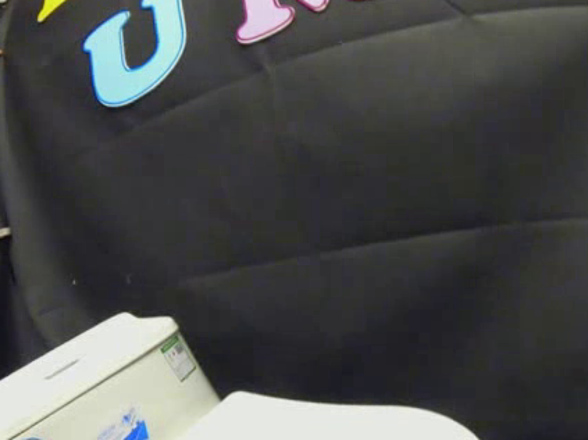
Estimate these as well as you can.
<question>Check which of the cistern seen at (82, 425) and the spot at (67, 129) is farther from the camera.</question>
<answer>The spot at (67, 129).</answer>
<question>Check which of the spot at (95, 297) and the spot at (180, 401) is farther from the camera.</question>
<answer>The spot at (95, 297).</answer>
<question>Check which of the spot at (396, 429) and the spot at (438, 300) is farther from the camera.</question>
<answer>The spot at (438, 300).</answer>
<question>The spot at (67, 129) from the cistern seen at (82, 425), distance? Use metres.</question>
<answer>That's roughly 0.894 m.</answer>
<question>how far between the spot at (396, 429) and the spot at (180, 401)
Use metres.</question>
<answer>Roughly 0.367 m in a straight line.</answer>
